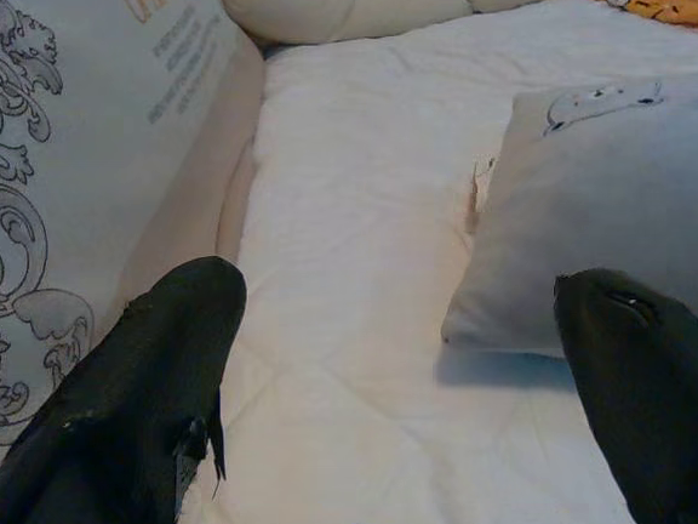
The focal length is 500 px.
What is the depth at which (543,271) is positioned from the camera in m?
0.276

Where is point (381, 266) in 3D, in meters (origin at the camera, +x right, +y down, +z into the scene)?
(0.029, 0.004, 0.446)

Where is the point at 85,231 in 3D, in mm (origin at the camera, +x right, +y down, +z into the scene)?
(-174, -21, 329)

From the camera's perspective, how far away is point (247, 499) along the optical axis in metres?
0.293

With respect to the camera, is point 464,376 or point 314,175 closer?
point 464,376

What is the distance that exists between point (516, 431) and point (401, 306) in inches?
5.31

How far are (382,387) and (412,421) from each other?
1.32 inches

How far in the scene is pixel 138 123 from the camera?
44.4cm

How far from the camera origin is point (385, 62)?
2.874 feet

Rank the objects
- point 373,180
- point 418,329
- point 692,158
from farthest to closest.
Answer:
point 373,180 → point 418,329 → point 692,158

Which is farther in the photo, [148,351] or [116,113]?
[116,113]

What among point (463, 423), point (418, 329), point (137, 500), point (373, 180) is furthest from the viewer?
point (373, 180)

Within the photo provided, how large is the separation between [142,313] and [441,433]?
0.266 meters

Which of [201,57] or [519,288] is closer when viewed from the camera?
[519,288]

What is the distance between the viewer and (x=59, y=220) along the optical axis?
307 mm

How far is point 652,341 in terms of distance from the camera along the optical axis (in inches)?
2.81

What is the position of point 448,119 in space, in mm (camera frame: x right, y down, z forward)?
(136, -194, 668)

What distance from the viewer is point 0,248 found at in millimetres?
255

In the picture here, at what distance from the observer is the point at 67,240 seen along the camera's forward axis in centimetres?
30.9

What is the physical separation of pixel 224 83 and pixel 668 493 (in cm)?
77.1

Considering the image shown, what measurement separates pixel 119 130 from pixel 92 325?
0.176 meters

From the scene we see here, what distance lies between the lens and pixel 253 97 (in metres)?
0.800

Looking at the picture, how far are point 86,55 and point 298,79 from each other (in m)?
0.524
